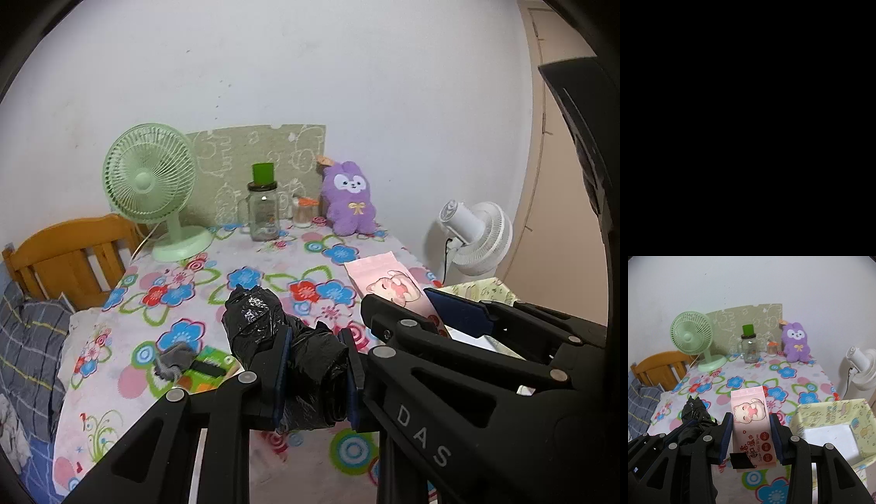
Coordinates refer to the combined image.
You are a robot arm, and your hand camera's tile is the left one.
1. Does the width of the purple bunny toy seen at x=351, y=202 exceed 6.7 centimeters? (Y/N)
Y
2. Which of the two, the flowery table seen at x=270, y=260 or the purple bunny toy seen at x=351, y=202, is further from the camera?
The purple bunny toy
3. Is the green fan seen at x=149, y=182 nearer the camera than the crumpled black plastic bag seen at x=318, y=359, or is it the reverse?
The crumpled black plastic bag
